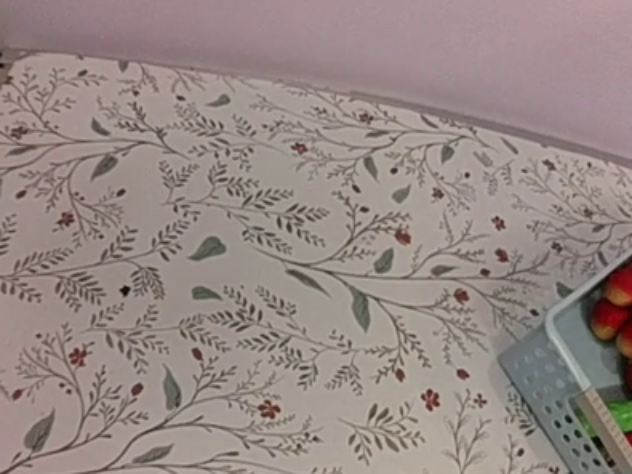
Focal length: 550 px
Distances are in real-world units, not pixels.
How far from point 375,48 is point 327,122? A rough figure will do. 95mm
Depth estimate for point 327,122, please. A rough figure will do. 540mm
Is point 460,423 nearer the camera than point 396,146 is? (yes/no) yes
